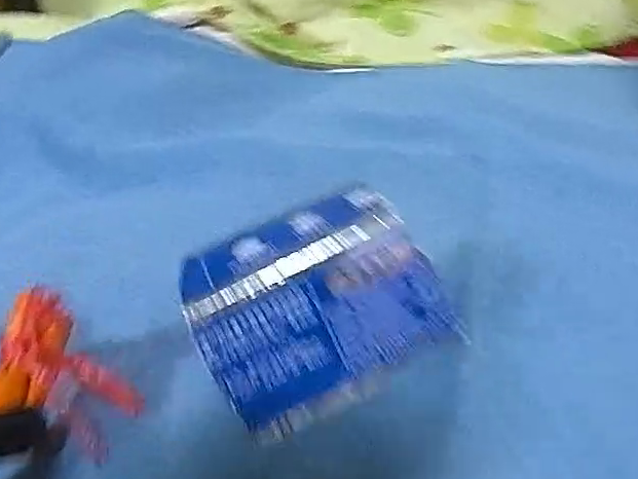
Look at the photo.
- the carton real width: 85 mm
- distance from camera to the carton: 221 mm
